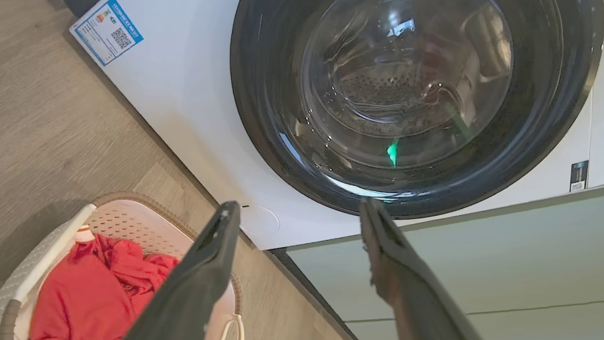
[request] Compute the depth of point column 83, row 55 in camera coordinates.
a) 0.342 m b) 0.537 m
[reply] b)
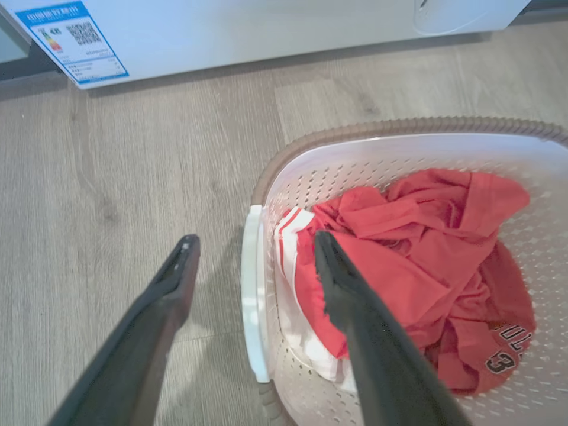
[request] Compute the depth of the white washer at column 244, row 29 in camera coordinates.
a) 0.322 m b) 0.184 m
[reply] a)
